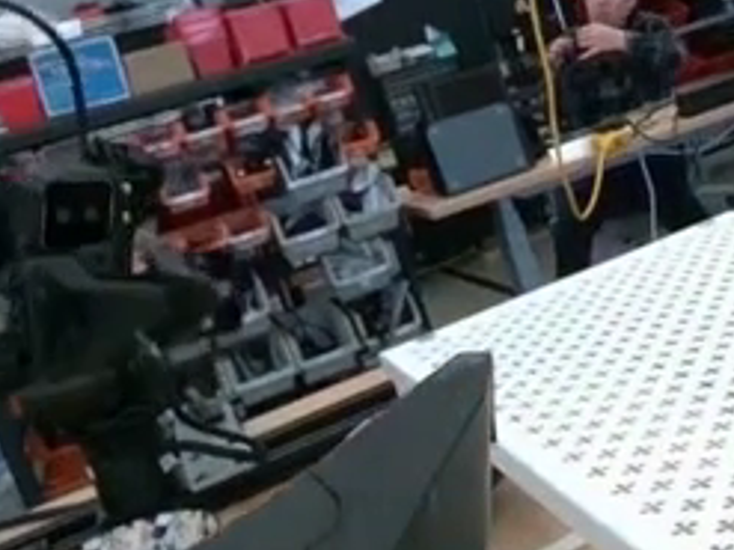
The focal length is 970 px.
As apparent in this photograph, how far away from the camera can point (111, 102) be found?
2.415m

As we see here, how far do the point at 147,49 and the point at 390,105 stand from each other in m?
0.646

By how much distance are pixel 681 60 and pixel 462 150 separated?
76.4cm

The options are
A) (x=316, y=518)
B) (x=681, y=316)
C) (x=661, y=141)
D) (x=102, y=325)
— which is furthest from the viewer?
(x=661, y=141)

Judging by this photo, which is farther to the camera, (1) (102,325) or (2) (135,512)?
(2) (135,512)

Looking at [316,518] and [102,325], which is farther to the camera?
[102,325]

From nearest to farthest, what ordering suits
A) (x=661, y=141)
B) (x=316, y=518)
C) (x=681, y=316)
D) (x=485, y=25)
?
(x=316, y=518) < (x=681, y=316) < (x=661, y=141) < (x=485, y=25)

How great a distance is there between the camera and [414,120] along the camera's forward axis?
2702 millimetres

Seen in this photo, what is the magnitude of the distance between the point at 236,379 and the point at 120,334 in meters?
1.984

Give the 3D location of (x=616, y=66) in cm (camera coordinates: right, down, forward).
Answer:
(72.0, -60.0, 268.9)

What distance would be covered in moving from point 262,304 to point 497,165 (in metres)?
0.719

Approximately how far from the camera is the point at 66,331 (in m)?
0.537

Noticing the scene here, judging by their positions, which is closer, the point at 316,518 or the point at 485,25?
the point at 316,518

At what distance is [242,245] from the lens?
247.0cm

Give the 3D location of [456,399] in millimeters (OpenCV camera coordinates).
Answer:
(9, 12, 92)

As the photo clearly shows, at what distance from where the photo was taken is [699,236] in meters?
0.491

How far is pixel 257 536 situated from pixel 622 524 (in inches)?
7.94

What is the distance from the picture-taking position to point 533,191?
8.452 feet

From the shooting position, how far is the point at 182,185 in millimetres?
2467

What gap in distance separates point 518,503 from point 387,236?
1.979m

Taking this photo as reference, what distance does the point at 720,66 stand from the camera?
2.923 metres

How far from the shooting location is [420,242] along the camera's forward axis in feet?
8.905

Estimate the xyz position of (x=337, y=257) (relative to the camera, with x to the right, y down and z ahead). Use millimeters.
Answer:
(-64, -48, 2504)
